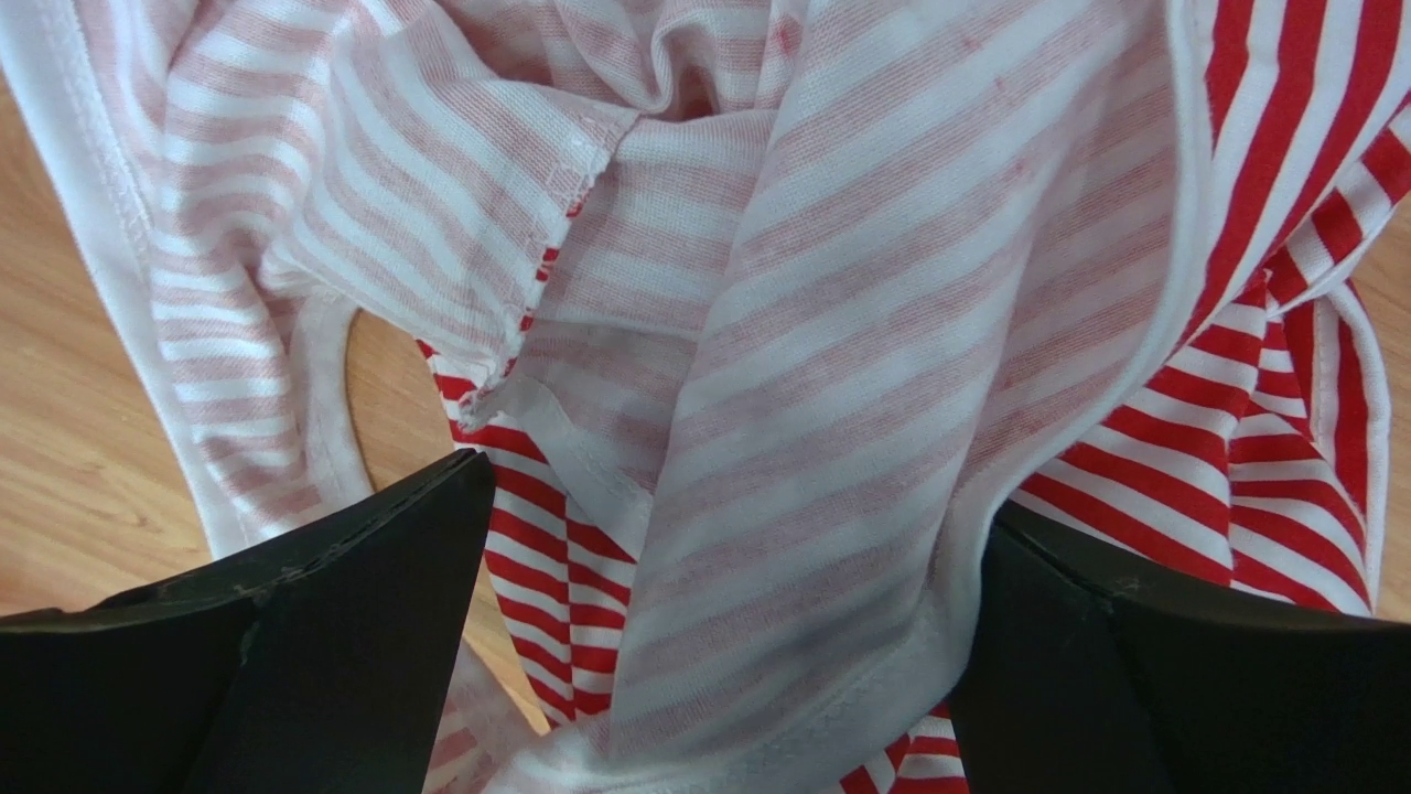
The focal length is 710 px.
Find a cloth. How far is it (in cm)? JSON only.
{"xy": [840, 268], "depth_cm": 9.7}
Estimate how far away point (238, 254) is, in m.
0.156
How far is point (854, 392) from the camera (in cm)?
9.8
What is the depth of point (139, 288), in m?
0.160
